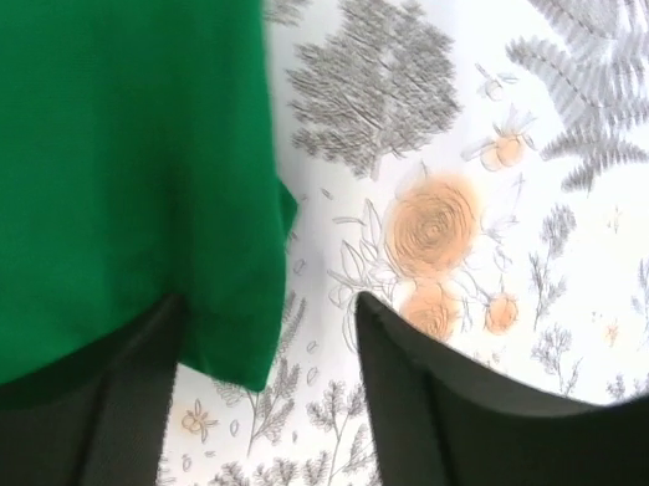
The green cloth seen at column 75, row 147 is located 7.1 centimetres from the end effector's fingertips.
